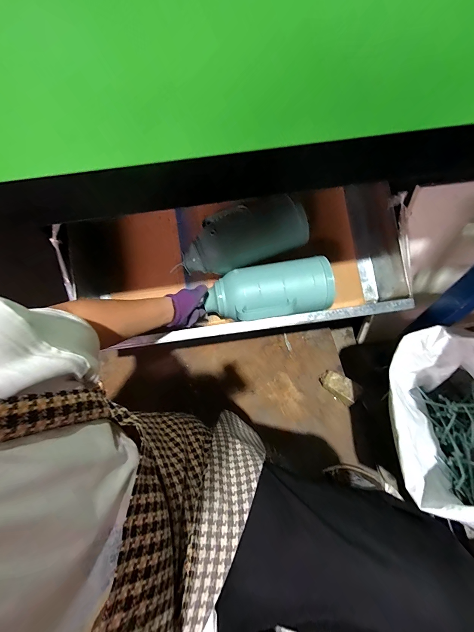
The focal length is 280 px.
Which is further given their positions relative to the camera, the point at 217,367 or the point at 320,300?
the point at 217,367

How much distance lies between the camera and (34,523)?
161 millimetres

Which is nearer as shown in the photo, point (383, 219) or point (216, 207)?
point (383, 219)

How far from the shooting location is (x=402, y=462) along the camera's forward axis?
22.77 inches

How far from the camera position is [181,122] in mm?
400

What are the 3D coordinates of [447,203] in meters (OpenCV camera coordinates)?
(0.540, -0.289, 0.725)

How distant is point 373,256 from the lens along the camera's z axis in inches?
36.32

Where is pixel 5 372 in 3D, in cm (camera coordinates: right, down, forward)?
(-14.1, 3.5, 17.2)

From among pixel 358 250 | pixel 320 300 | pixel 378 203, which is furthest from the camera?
pixel 358 250

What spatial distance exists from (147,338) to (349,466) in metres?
0.654

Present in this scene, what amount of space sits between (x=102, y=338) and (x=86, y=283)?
406 millimetres

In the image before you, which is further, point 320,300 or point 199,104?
point 320,300

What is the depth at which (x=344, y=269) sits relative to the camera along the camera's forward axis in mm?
919

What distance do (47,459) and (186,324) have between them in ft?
1.710

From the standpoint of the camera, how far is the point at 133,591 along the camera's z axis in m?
0.207

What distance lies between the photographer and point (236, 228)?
776 millimetres

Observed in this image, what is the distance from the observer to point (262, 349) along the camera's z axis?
0.983 metres

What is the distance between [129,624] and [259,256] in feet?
2.439

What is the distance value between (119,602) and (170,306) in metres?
0.458

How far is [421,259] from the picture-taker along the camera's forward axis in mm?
854

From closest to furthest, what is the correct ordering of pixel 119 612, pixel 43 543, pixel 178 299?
pixel 43 543 → pixel 119 612 → pixel 178 299

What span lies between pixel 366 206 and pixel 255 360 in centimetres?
59.8

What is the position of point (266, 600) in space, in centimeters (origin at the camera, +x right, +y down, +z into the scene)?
(3.9, 38.1, 37.7)
